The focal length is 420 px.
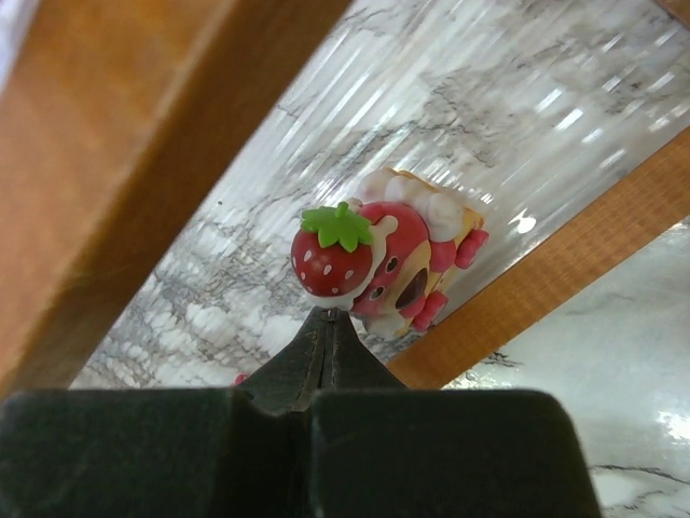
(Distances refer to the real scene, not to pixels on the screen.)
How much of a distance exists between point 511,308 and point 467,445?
125 mm

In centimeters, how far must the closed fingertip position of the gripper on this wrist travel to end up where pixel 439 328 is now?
4.2

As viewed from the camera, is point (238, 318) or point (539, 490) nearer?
point (539, 490)

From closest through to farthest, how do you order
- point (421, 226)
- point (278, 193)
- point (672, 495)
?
point (421, 226) → point (672, 495) → point (278, 193)

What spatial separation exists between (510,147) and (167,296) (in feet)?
0.69

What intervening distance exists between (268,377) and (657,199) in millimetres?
123

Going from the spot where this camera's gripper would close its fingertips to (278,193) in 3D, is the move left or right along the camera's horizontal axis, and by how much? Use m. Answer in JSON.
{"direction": "left", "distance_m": 0.029}

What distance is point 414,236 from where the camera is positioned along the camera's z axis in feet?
0.41

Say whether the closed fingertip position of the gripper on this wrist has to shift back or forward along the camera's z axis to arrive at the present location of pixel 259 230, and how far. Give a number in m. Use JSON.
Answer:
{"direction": "forward", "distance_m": 0.075}

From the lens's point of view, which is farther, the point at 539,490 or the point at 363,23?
the point at 363,23

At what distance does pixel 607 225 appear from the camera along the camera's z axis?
0.430 feet

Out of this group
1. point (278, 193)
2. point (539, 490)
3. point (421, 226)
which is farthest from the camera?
point (278, 193)

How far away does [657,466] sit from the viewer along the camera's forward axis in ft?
0.50

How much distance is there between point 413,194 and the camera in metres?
0.13

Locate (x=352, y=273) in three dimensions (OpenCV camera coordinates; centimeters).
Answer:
(0.1, 0.3, 10.8)

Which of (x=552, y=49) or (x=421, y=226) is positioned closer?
(x=421, y=226)

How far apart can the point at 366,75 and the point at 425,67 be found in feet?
0.09

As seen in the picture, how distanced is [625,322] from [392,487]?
156 millimetres

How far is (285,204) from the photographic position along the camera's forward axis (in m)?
0.21

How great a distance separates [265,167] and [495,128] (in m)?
0.11

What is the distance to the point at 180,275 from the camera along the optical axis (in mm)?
255

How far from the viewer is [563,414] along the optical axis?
0.03 metres

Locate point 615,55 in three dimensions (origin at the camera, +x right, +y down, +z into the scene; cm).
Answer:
(9.3, -7.1, 14.5)

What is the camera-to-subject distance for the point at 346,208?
10.9 cm

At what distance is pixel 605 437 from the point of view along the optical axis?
0.518 feet

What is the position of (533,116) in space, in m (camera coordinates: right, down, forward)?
(0.070, -0.055, 0.159)

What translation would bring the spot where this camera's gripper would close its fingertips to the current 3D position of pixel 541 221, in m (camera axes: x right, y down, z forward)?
(0.080, -0.035, 0.012)
